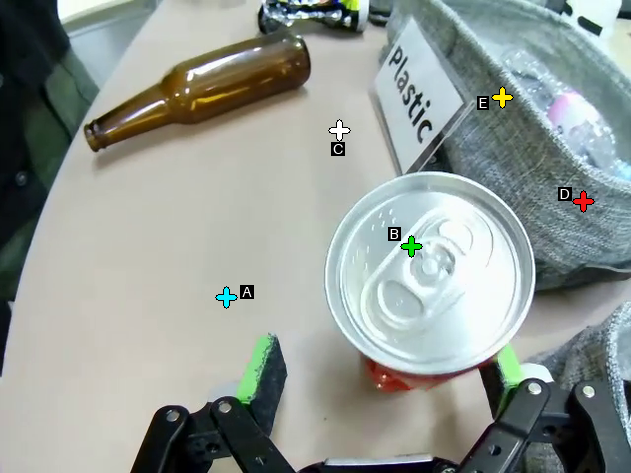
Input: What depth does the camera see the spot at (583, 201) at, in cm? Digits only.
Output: 12.7
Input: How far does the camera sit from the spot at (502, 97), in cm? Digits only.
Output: 15.4
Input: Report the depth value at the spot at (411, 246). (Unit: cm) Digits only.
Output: 9.6
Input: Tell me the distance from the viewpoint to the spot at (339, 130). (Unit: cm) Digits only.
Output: 27.6
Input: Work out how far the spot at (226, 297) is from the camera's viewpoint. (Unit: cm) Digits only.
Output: 20.2
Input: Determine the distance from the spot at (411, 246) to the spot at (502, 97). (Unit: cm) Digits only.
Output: 11.6
